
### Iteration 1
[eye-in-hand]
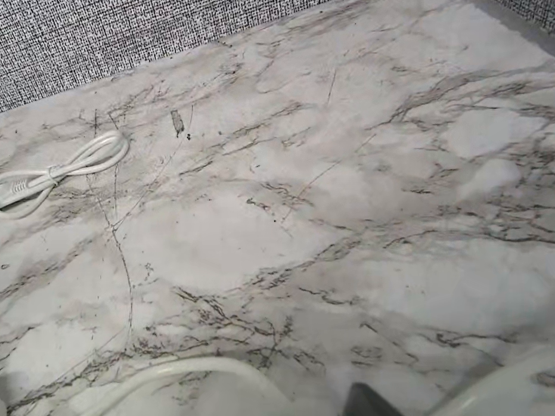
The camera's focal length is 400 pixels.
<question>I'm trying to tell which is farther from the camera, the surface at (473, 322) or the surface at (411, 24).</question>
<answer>The surface at (411, 24).</answer>
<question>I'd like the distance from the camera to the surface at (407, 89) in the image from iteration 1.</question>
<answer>14.9 in.</answer>

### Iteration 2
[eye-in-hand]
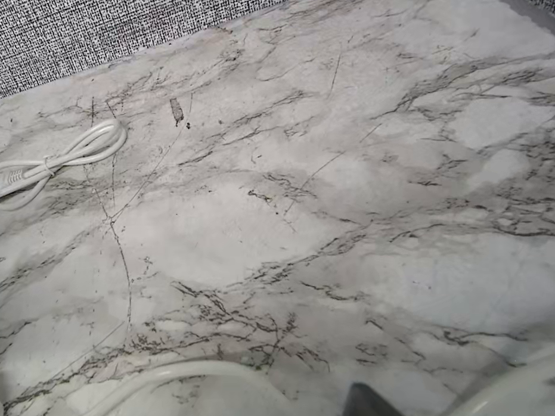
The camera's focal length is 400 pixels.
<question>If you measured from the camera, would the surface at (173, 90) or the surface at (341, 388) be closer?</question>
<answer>The surface at (341, 388).</answer>
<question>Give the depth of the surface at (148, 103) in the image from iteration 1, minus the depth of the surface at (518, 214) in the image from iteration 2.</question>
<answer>6.1 in.</answer>
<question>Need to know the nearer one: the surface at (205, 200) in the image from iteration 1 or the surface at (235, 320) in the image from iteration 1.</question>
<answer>The surface at (235, 320) in the image from iteration 1.</answer>

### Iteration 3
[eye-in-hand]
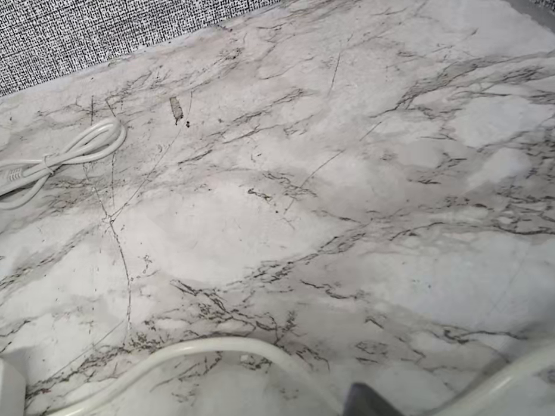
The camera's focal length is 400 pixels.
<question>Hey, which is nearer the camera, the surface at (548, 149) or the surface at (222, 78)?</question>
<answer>The surface at (548, 149).</answer>
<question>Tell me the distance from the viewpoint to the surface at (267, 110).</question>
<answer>14.4 in.</answer>
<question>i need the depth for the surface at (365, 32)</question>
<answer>16.5 in.</answer>
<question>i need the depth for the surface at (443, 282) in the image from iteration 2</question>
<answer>9.9 in.</answer>
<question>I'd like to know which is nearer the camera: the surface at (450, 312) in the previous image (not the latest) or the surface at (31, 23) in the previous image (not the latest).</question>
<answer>The surface at (450, 312) in the previous image (not the latest).</answer>
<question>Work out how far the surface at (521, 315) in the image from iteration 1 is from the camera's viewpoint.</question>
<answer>9.6 in.</answer>
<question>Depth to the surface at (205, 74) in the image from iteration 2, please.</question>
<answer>16.5 in.</answer>
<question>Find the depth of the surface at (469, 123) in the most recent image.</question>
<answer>12.7 in.</answer>
